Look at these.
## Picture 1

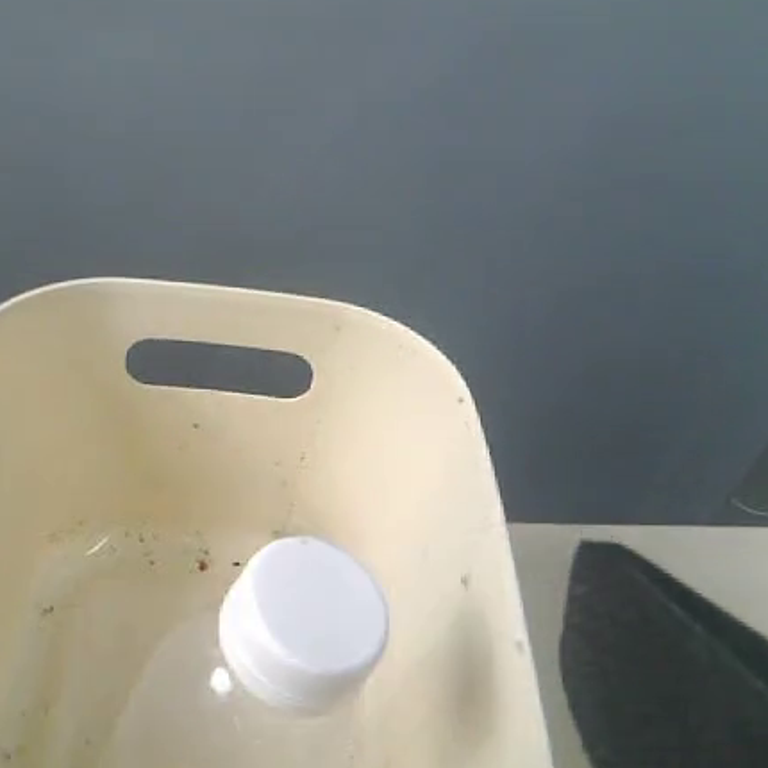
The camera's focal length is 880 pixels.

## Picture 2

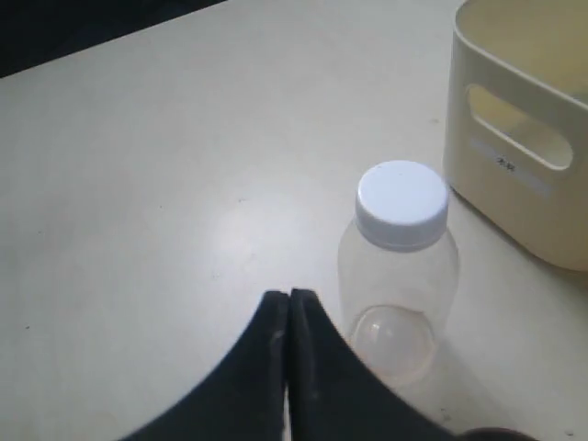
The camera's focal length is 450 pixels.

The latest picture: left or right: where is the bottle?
right
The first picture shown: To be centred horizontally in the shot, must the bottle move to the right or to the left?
right
